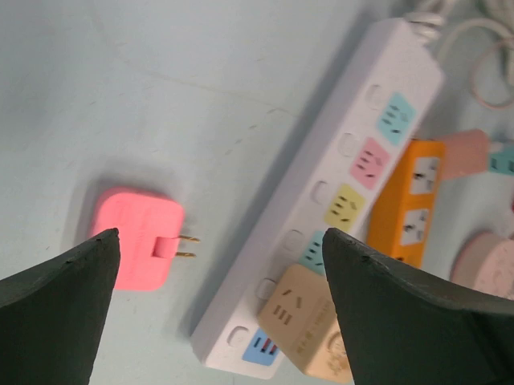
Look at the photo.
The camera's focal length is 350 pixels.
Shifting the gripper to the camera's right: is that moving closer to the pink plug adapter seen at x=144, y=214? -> No.
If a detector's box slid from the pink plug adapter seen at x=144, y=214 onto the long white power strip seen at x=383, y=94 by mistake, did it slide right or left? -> Right.
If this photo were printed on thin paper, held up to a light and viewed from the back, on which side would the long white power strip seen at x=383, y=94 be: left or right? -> Left.
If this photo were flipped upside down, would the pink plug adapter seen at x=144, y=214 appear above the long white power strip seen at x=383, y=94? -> Yes.
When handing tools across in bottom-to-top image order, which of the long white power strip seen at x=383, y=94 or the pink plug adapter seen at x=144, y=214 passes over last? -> The long white power strip.
